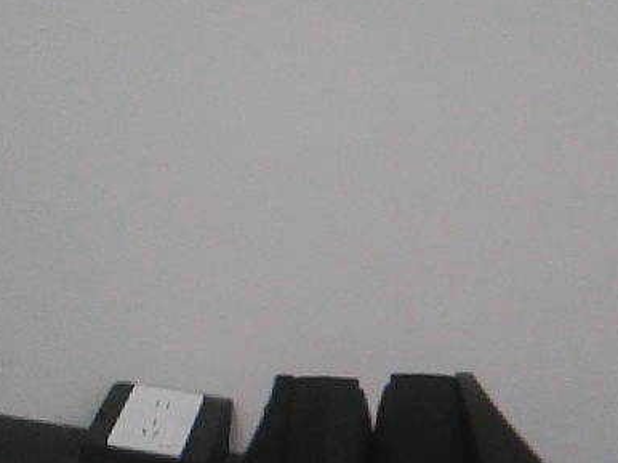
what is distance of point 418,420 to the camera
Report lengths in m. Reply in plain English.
I'd estimate 0.107 m.

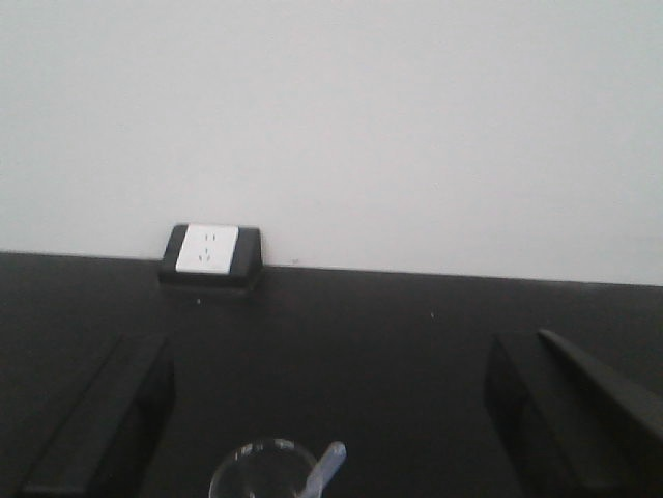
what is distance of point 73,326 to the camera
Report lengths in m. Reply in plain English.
I'd estimate 0.704 m.

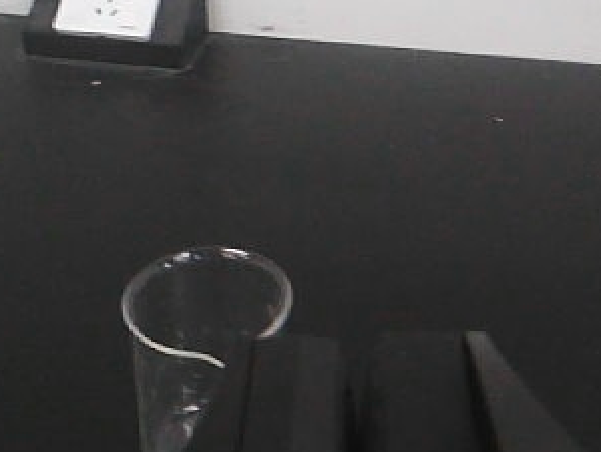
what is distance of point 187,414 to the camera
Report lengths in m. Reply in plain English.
I'd estimate 0.446 m.

